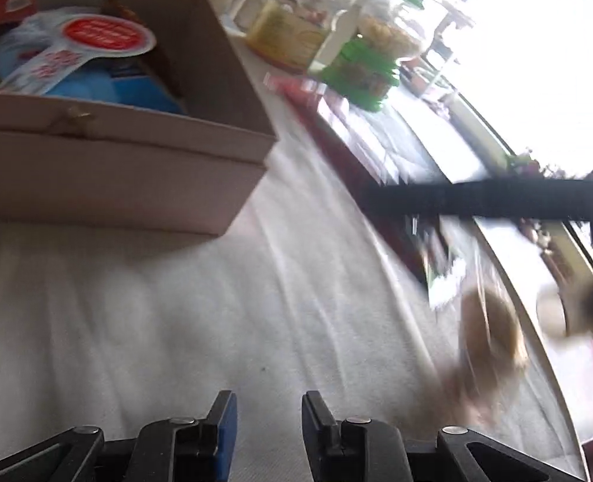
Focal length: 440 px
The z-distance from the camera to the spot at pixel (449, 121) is 324 centimeters.
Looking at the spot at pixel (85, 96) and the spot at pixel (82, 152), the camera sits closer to the spot at pixel (82, 152).
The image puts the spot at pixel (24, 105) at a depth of 13 centimeters.
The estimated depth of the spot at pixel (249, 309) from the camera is 21 centimeters.
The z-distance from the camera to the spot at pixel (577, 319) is 16 centimeters.
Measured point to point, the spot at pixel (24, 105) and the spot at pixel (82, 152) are 3 centimeters apart.
